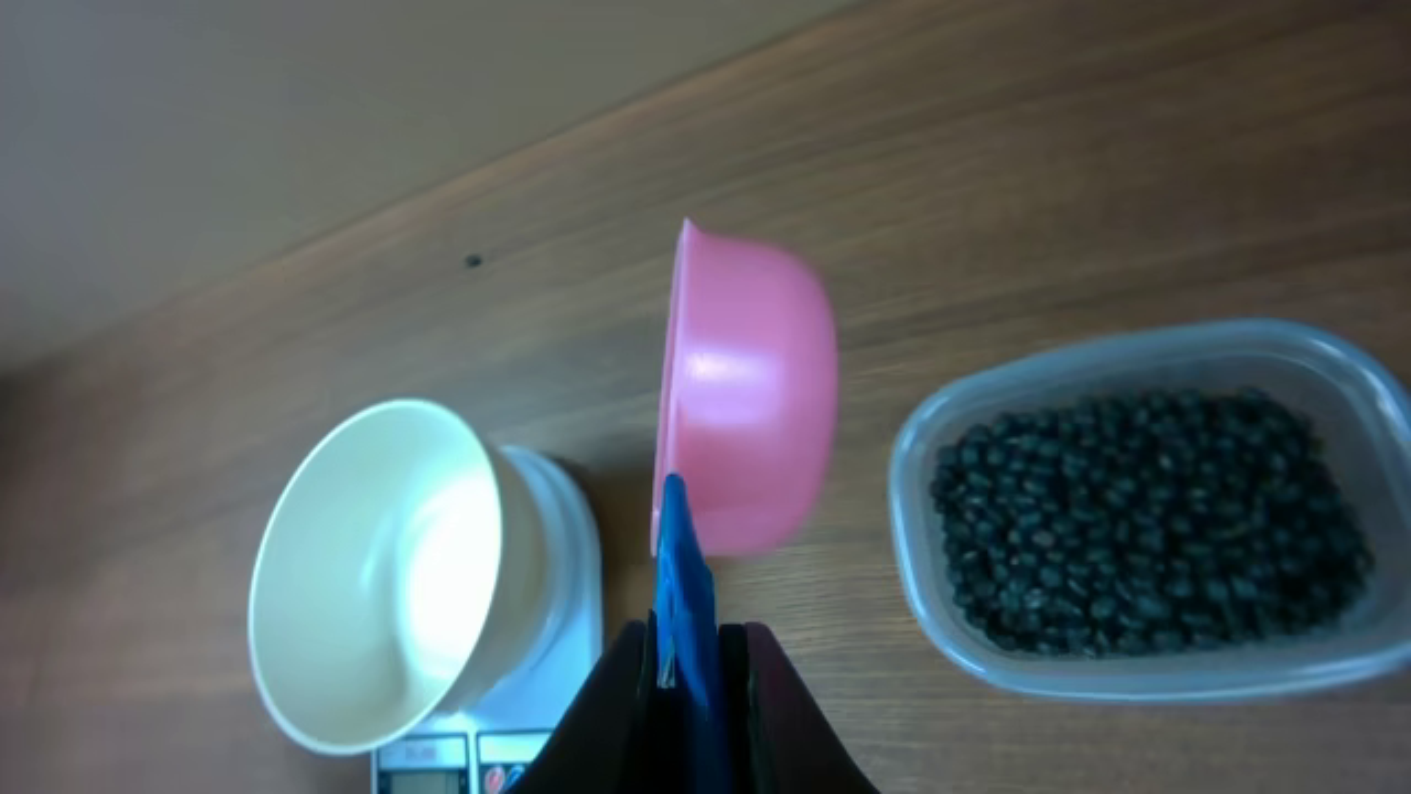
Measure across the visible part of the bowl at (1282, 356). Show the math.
Actual size: about 12.4 cm
Edge pixels: (1149, 331), (1149, 700)
Size in pixels = 700 - 331 = 369 px
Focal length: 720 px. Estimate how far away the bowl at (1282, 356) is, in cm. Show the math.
Distance = focal length * actual size / size in pixels = 720 * 12.4 / 369 = 24.2 cm
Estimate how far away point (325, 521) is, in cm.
40.2
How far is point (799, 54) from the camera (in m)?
0.464
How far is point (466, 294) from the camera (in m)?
0.530
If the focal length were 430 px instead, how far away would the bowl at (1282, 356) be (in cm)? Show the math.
Distance = focal length * actual size / size in pixels = 430 * 12.4 / 369 = 14.4 cm
